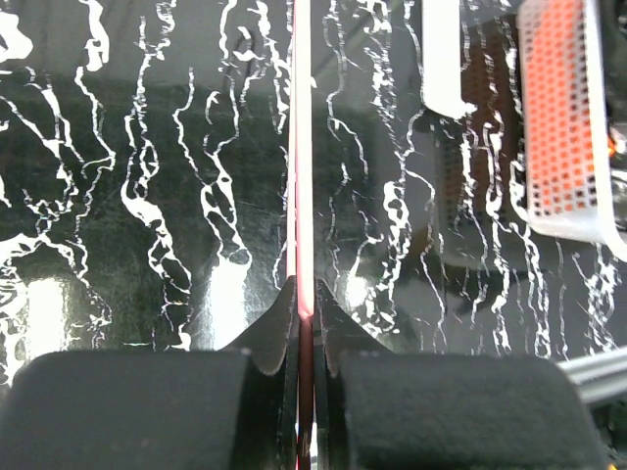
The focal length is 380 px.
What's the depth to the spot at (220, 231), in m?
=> Around 0.294 m.
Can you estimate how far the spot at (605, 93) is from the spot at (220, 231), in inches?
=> ~13.8 in
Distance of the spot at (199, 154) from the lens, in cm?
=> That's 29.2 cm.
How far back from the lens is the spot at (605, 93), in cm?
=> Somewhere near 33.1 cm.
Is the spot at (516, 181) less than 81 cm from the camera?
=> yes
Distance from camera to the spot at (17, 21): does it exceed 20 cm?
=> yes
